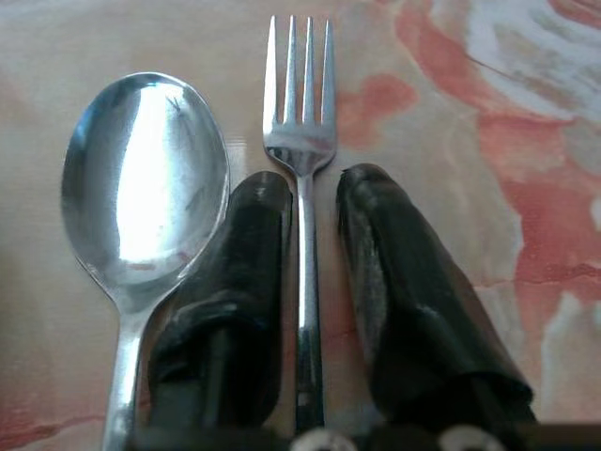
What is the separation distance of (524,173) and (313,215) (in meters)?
0.074

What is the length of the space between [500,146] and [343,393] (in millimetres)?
100

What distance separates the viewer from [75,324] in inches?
3.49

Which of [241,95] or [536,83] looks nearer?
[241,95]

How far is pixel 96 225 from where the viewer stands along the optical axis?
100 millimetres

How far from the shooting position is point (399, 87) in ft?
0.458

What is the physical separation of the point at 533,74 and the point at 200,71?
0.130 metres

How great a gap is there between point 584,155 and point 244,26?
0.443 feet

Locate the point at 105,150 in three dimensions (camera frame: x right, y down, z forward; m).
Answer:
(-0.056, -0.021, 0.109)

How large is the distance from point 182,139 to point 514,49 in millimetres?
141

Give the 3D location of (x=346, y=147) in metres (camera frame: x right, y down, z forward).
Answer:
(0.015, -0.024, 0.122)

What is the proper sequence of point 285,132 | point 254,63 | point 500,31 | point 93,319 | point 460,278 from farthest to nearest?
1. point 500,31
2. point 254,63
3. point 285,132
4. point 93,319
5. point 460,278

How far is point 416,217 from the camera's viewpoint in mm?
83

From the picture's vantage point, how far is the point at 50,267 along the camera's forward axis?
9.3cm

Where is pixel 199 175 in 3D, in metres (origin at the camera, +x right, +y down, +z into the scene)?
(-0.028, -0.013, 0.107)

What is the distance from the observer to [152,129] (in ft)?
0.366

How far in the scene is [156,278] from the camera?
0.094m

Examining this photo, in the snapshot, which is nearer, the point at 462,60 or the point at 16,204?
the point at 16,204

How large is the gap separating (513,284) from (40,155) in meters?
0.139

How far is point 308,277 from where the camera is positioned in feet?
0.310

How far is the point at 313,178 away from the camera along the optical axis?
0.386ft

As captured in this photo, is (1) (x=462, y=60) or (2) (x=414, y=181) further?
(1) (x=462, y=60)

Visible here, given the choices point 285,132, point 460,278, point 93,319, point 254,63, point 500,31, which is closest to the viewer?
point 460,278
